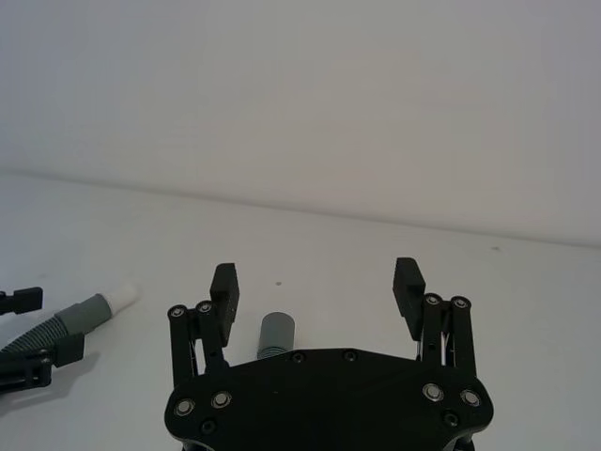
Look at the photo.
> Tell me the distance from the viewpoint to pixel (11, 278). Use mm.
Approx. 347 millimetres
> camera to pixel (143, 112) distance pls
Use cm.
Approx. 44.5 centimetres
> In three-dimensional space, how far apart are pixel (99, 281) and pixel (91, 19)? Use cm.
Approx. 28.4 centimetres
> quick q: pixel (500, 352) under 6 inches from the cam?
Nope
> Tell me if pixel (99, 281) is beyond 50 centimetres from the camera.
Nope
